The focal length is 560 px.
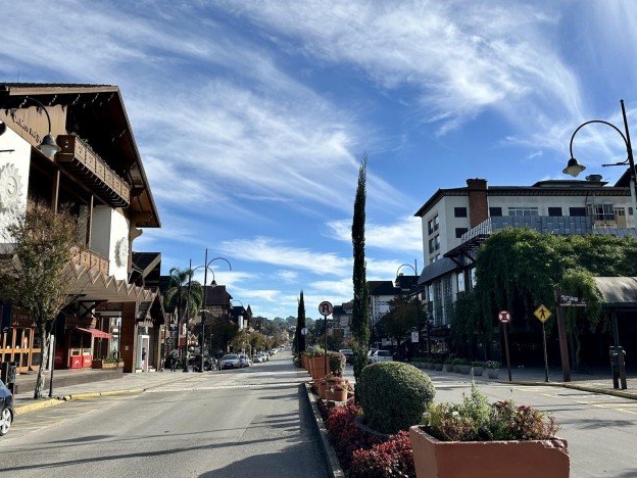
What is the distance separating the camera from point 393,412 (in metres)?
8.20

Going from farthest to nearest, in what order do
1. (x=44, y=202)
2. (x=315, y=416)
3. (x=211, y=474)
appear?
(x=44, y=202) > (x=315, y=416) > (x=211, y=474)

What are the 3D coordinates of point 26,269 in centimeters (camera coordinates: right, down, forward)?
(-938, 97, 1815)

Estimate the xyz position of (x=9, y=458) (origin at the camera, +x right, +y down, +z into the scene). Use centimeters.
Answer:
(-518, 368, 950)

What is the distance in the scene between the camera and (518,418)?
16.3ft

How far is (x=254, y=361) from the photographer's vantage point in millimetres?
77902

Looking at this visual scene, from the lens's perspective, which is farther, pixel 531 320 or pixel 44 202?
pixel 531 320

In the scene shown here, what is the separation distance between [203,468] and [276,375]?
28.2 metres

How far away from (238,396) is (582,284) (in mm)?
18125

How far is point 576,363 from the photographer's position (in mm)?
29452

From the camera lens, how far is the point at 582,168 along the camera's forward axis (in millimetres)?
16841

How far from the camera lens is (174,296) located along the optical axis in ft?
218

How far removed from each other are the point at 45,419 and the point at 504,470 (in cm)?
1382

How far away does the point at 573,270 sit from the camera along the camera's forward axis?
99.5 ft

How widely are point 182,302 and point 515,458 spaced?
2509 inches

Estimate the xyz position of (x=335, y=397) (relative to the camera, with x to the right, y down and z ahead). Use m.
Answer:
(0.43, 4.02, 14.13)

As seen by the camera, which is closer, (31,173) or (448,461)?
(448,461)

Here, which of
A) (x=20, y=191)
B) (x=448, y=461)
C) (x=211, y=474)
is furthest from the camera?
(x=20, y=191)

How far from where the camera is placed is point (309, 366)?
28704 millimetres

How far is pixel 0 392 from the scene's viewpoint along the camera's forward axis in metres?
12.0

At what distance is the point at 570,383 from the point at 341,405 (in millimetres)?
15095

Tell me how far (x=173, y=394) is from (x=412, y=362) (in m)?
28.7

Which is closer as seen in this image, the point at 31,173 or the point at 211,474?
the point at 211,474
